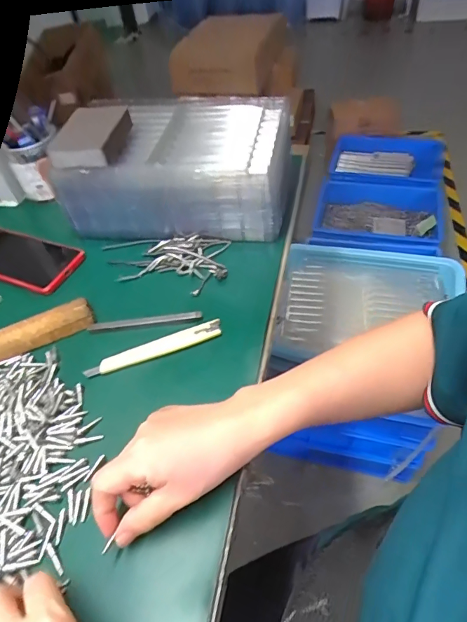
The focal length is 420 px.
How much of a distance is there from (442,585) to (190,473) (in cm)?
16.2

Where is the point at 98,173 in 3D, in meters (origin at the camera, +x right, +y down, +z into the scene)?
(-0.155, -0.158, 0.480)

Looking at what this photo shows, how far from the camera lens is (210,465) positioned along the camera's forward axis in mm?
296

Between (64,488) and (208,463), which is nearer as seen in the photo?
(208,463)

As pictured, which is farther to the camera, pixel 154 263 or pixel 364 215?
pixel 364 215

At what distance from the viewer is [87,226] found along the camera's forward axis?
1.798 feet

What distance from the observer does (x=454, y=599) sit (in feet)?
0.595

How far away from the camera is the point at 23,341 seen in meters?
0.432

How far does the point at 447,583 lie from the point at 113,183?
0.468 metres

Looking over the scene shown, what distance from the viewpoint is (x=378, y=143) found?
157.4 centimetres

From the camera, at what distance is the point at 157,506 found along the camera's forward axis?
29.0 cm

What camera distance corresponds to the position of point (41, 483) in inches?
13.55

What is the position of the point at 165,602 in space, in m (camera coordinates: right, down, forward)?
(-0.046, 0.198, 0.283)

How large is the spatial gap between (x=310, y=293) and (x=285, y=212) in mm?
326

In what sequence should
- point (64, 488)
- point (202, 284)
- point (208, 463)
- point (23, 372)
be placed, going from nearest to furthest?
point (208, 463) < point (64, 488) < point (23, 372) < point (202, 284)

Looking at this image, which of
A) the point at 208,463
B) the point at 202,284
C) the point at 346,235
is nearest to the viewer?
the point at 208,463

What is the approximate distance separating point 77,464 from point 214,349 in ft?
0.527

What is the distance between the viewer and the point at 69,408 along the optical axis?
38.6 centimetres

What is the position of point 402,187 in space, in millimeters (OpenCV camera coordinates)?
(586, -428, 1443)

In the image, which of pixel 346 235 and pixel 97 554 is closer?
pixel 97 554

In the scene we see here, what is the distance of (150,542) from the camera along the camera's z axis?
30.6cm

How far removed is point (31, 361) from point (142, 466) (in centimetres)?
21.0

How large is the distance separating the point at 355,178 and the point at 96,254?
1200 mm
